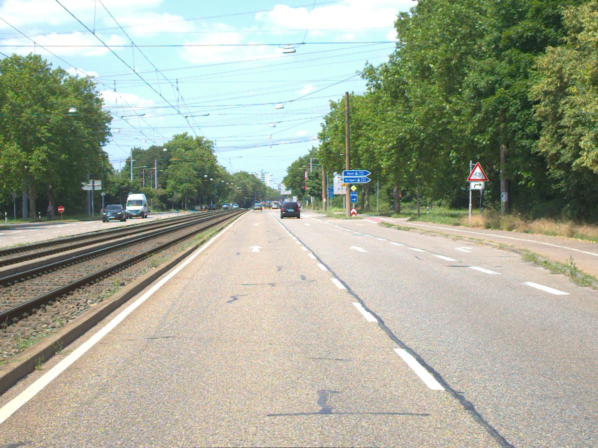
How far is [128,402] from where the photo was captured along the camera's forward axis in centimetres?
1017

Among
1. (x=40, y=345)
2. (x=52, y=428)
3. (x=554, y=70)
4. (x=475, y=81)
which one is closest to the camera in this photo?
(x=52, y=428)

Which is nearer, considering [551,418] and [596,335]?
[551,418]

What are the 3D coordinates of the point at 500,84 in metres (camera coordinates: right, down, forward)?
(8.41, -5.78, 53.64)

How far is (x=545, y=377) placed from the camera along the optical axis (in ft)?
38.7

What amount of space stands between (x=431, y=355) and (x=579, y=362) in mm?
1520

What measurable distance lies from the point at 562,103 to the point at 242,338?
33.0 m

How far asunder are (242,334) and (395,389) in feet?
15.8

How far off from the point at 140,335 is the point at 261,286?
29.7 ft

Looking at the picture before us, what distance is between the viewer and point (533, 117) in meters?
52.6

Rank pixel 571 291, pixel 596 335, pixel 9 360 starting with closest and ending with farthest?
pixel 9 360 < pixel 596 335 < pixel 571 291

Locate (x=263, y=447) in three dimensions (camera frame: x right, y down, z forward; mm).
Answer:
(-232, 1456, 8397)

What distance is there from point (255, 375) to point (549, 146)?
41.5m

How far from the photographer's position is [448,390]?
10874 millimetres

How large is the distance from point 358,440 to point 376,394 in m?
2.15

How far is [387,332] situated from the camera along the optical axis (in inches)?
623

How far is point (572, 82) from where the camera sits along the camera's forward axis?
45.4m

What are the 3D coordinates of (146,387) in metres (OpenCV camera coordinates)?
(-1.32, 1.40, 11.05)

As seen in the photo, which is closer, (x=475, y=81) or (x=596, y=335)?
(x=596, y=335)

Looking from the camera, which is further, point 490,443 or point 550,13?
point 550,13

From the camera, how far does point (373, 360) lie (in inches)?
517

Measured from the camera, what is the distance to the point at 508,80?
53979 millimetres

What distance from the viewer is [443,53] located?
202 feet
